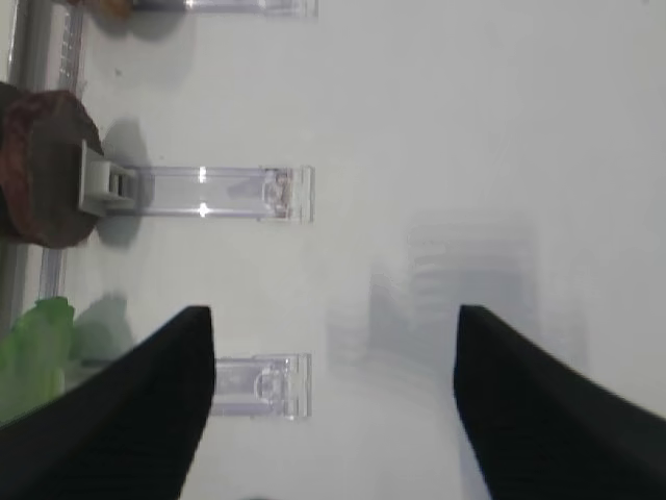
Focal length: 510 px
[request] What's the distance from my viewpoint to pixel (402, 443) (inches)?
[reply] It's roughly 13.1 inches from the lens.
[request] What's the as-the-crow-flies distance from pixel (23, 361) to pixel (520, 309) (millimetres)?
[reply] Just about 295 millimetres.
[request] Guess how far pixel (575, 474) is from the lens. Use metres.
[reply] Looks like 0.067 metres.
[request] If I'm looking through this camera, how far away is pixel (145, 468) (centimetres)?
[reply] It's 8.2 centimetres away.
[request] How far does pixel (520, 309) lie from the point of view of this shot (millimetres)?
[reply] Pixel (520, 309) sits about 344 millimetres away.
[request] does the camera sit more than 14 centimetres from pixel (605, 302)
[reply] Yes.
